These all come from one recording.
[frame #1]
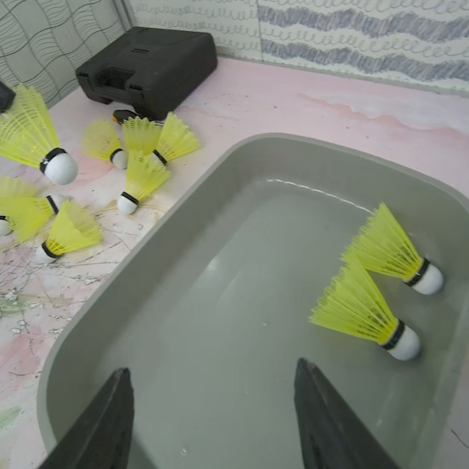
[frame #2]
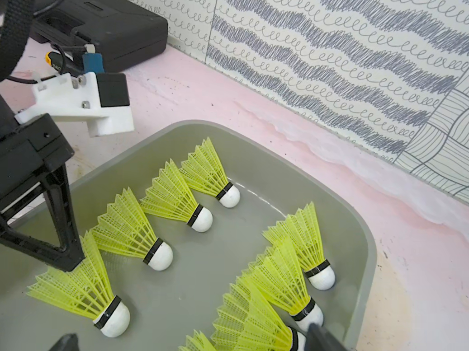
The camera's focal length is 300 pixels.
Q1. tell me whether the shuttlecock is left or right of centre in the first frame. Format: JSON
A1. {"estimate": "left"}

